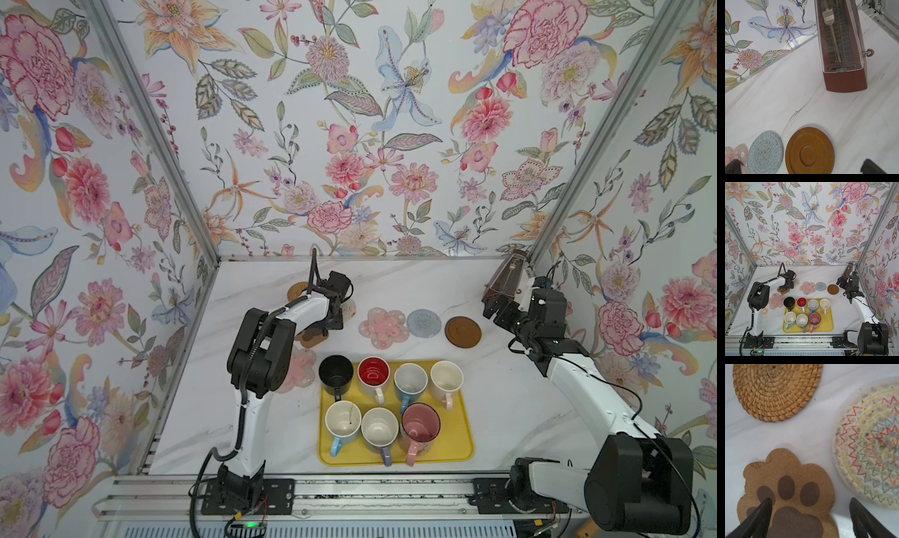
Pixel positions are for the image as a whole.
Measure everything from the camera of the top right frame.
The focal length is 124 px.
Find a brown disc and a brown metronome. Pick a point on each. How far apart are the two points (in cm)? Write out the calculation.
Brown disc: pixel (809, 156), depth ≈ 26.0 cm
Brown metronome: pixel (842, 48), depth ≈ 21.8 cm
Offset in the image plane ≈ 20.5 cm
Depth offset = 26.0 - 21.8 = 4.2 cm
Straight-line distance = √(offset in the image plane² + depth offset²) = √(20.5² + 4.2²) = 20.9 cm
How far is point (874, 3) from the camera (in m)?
0.389
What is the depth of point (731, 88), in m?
0.526
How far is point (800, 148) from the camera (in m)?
0.274
